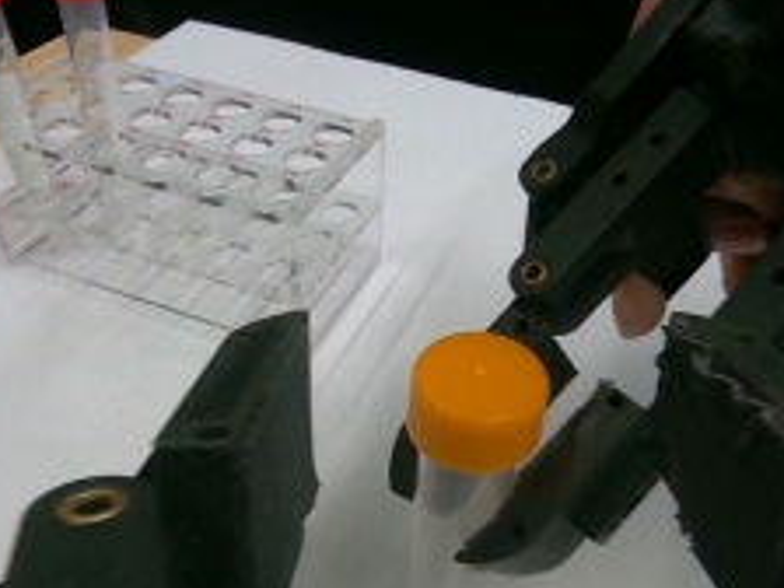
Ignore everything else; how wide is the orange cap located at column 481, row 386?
about 2.0 cm
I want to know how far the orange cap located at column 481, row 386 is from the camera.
about 11.4 cm
